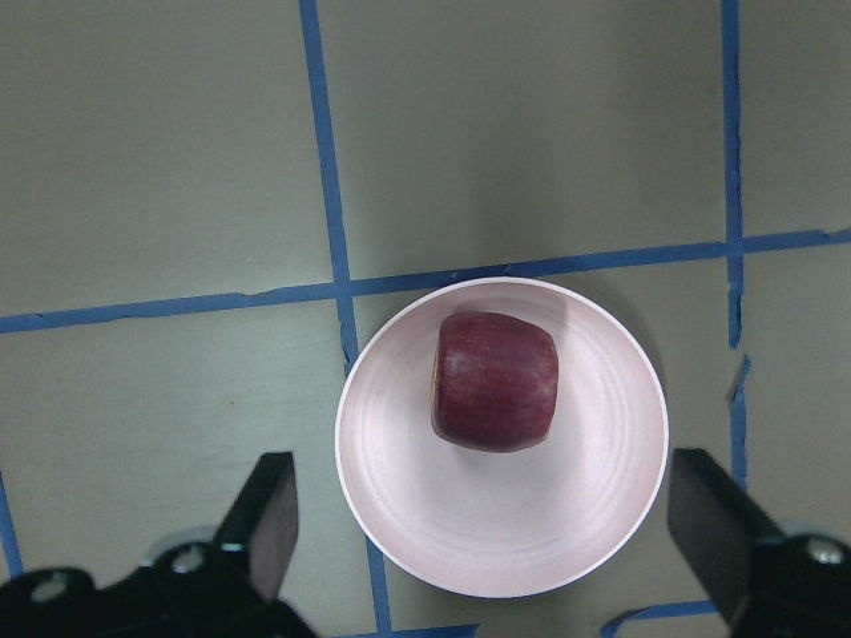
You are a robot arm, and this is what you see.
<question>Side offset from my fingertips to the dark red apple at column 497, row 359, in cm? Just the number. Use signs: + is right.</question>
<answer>+1.6</answer>
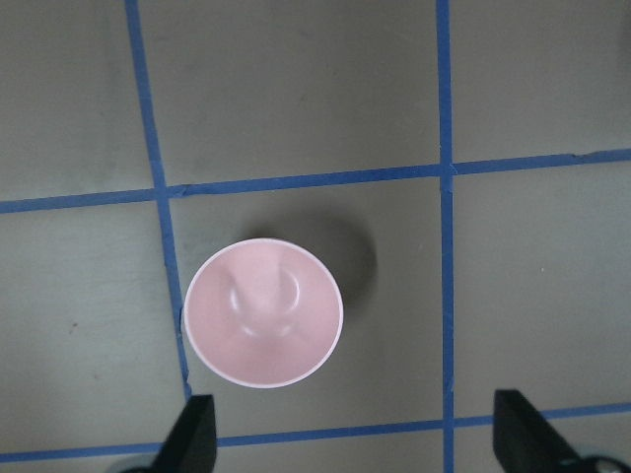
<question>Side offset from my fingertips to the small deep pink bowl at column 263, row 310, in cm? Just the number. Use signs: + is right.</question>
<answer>-6.1</answer>
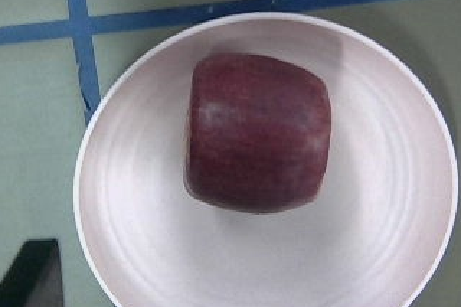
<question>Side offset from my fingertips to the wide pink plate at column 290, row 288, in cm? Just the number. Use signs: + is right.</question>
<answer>+2.8</answer>
